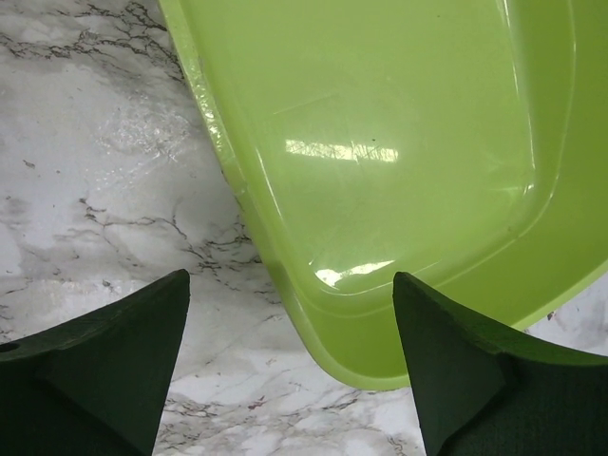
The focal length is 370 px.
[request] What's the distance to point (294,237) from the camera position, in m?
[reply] Its depth is about 0.267 meters.
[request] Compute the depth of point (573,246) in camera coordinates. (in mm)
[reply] About 279 millimeters.
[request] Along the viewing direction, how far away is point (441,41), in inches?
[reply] Roughly 11.0 inches from the viewpoint.
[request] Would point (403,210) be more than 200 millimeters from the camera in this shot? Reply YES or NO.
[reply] YES.
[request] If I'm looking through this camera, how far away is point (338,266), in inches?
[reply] That's 11.1 inches.
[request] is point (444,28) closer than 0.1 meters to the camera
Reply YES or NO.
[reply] NO.
